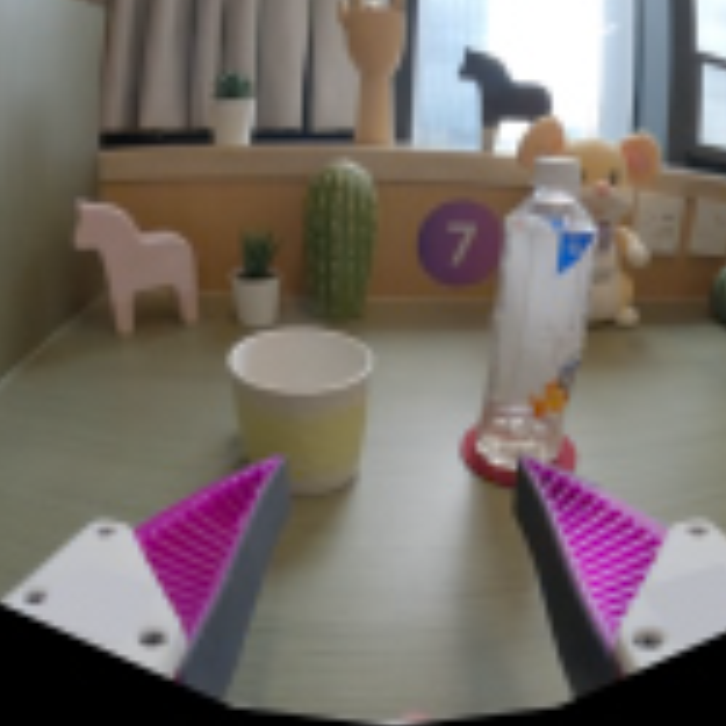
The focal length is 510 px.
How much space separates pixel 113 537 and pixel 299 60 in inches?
35.23

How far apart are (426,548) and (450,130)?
1059mm

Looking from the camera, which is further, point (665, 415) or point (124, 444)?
point (665, 415)

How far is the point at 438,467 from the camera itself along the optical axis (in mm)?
367

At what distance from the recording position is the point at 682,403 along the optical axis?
42.4 centimetres

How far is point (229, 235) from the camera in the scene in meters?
0.645

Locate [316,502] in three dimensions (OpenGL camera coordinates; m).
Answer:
(-0.031, -0.094, -0.331)

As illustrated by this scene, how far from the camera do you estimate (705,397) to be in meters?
0.430

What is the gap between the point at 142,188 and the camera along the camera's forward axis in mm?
615

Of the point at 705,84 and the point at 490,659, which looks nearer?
the point at 490,659

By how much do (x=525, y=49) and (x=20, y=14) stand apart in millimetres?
1134

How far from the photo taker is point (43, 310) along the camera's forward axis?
0.509 m

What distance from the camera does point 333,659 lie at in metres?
0.222

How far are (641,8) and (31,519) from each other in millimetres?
1625

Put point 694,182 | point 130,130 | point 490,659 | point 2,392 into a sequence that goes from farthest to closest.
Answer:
point 130,130, point 694,182, point 2,392, point 490,659

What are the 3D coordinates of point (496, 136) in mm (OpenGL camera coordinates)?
(190, 318, -655)

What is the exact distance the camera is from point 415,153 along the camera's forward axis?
1.958 ft

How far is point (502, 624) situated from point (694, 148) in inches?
52.92

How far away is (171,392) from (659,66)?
135.3 centimetres

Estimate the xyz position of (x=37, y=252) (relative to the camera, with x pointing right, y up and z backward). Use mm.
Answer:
(-372, 105, -481)

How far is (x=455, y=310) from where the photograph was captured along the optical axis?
65.0 cm

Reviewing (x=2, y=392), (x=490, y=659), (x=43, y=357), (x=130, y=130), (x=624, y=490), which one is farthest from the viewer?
(x=130, y=130)

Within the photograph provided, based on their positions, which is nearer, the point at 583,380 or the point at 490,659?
the point at 490,659
